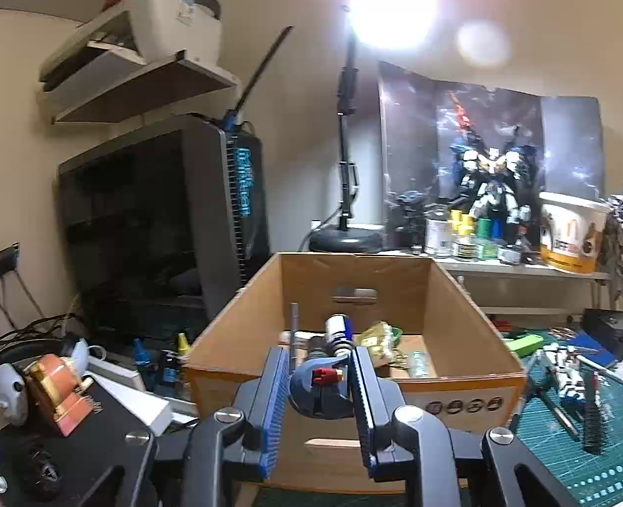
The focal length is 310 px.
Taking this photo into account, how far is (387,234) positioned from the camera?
22.27 inches

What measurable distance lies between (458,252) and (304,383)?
487 mm

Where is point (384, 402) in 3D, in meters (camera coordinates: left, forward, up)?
(-0.021, 0.079, -0.043)

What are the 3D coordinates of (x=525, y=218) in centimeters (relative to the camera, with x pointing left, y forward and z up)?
(-39.3, 46.5, 7.3)

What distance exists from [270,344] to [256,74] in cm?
46.0

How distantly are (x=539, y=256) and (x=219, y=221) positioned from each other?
2.036 ft

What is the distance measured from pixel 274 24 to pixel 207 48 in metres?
0.207

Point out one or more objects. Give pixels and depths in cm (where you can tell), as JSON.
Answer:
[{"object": "blue-and-white cylinder", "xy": [338, 328], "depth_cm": 47.7}, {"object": "dark PC case", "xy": [162, 224], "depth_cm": 50.9}, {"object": "small clear bottle", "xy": [417, 363]}, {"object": "open cardboard box", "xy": [460, 385], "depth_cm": 17.9}, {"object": "yellow-green packet", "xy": [381, 338], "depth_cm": 43.9}]

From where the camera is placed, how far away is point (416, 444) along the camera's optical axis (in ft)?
0.204

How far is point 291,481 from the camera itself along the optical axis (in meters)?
0.231

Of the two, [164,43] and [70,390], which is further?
[164,43]

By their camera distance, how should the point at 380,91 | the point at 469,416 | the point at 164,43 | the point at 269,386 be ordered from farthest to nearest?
the point at 380,91 > the point at 164,43 > the point at 469,416 > the point at 269,386

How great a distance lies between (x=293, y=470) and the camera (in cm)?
22.5

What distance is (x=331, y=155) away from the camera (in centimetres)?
67.8

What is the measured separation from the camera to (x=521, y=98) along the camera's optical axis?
534mm

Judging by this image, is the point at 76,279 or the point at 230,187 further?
the point at 76,279

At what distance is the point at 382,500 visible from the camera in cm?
21.7

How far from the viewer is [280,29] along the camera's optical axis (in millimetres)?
607
